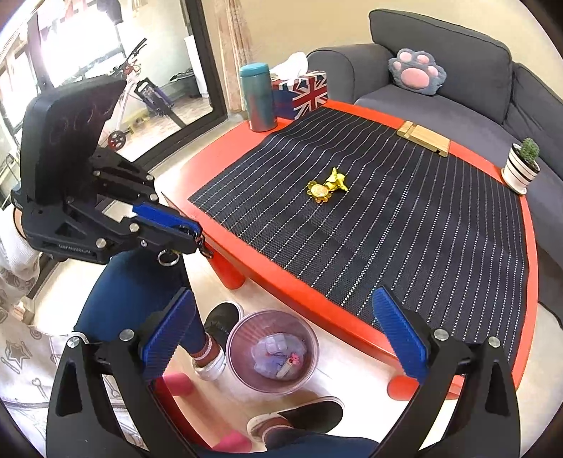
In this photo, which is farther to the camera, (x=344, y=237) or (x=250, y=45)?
(x=250, y=45)

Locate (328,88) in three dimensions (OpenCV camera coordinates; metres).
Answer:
(0.176, -0.521, 0.683)

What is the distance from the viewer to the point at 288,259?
0.268 meters

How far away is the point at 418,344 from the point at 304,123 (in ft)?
1.660

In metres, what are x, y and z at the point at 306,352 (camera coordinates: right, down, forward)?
(0.072, 0.356, 0.564)

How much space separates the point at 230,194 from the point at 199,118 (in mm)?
1458

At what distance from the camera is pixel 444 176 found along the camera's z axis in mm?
327

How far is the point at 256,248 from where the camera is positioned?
283mm

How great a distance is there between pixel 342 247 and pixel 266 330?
433 mm

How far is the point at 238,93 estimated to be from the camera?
1353 mm

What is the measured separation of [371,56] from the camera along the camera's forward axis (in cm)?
65.0

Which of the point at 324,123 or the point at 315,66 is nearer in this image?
the point at 324,123

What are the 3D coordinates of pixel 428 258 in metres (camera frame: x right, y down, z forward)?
(0.192, 0.038, 0.241)

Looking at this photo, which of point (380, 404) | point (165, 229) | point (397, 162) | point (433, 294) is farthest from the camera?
point (380, 404)

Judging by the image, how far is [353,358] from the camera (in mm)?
569

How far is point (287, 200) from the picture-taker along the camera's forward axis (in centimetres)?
33.0

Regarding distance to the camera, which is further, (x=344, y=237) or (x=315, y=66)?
(x=315, y=66)

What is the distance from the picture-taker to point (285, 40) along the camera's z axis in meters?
0.969

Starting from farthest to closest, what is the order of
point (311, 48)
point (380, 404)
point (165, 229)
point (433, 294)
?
point (311, 48) → point (380, 404) → point (433, 294) → point (165, 229)

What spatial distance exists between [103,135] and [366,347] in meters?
1.859

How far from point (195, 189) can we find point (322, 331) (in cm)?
55.5

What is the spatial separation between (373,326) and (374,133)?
40.0 centimetres

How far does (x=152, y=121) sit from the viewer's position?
196.3 centimetres
